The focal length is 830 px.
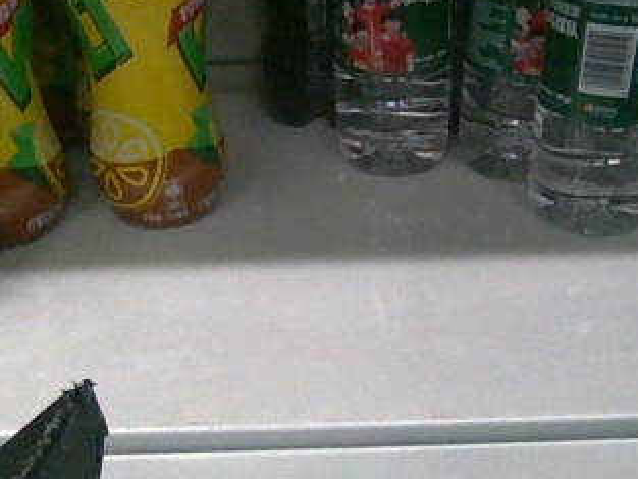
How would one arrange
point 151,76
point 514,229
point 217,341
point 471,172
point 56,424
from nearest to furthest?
point 56,424, point 217,341, point 151,76, point 514,229, point 471,172

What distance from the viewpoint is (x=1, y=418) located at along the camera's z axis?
0.30m

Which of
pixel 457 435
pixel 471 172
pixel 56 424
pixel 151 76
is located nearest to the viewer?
pixel 56 424

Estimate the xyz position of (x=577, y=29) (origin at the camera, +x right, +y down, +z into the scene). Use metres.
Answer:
(0.113, -0.092, 0.353)

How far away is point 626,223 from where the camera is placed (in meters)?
0.40

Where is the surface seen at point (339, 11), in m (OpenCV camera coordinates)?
(0.011, -0.119, 0.428)

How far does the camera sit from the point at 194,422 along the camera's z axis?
0.978ft

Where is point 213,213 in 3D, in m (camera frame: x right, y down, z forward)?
(-0.054, -0.013, 0.431)

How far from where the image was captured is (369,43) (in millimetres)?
422

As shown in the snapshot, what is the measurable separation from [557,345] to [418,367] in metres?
0.06

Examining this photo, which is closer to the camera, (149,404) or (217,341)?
(149,404)

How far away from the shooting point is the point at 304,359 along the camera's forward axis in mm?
328

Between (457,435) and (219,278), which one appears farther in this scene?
(219,278)

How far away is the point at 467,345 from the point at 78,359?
156 mm

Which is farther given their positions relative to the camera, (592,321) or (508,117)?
(508,117)

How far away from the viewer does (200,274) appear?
38.2 cm

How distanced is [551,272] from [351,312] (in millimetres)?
97

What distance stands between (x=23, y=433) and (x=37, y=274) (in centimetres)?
31.0

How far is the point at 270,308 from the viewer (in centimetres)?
35.7

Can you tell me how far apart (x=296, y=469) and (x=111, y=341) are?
0.10m

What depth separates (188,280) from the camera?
37.7cm

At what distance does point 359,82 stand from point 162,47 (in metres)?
0.12

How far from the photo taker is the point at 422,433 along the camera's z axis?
29.5 centimetres
